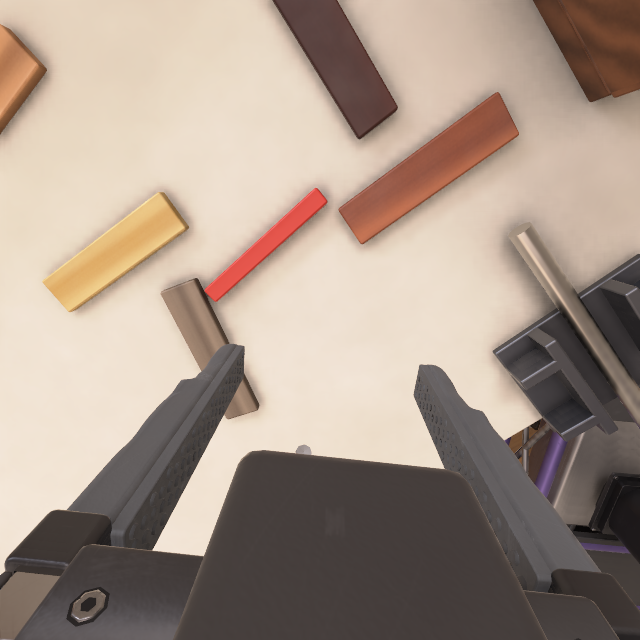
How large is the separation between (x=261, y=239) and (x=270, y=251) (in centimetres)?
1.2

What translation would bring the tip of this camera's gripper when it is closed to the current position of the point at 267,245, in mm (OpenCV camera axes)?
(-48, -86, 126)

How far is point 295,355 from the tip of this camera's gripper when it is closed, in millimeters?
173

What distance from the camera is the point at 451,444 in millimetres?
118

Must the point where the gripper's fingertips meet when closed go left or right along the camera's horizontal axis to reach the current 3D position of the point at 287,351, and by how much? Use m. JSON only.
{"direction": "left", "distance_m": 0.036}

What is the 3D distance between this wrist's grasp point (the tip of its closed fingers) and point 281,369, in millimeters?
182

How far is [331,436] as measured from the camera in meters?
0.365

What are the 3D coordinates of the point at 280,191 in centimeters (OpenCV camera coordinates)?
(-3.2, -10.5, 29.0)

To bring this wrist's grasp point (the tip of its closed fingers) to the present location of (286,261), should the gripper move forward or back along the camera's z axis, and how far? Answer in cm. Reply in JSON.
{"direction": "forward", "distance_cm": 14.1}

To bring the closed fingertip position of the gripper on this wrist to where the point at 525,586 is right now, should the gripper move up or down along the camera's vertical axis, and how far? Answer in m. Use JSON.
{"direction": "down", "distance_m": 0.031}

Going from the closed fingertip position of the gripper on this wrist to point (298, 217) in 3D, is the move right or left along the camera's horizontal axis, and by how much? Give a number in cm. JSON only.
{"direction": "left", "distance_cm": 2.2}

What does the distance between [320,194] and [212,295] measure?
0.412 ft

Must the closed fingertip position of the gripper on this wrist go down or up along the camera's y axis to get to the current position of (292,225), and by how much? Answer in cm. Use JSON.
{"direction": "up", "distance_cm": 10.0}

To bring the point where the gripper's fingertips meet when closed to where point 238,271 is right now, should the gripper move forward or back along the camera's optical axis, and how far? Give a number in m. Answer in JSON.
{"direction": "forward", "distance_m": 0.134}

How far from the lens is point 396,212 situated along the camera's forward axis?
28.2 centimetres

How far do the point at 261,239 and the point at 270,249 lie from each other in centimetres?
1.1

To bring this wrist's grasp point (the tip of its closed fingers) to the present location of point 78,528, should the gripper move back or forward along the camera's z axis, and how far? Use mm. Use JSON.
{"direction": "back", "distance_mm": 101}

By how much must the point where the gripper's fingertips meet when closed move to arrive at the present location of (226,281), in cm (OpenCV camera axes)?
(-8.5, -5.7, 13.7)

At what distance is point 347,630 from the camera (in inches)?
1.11

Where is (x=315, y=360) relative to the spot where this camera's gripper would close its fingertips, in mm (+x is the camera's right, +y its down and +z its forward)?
(-9, 15, 171)
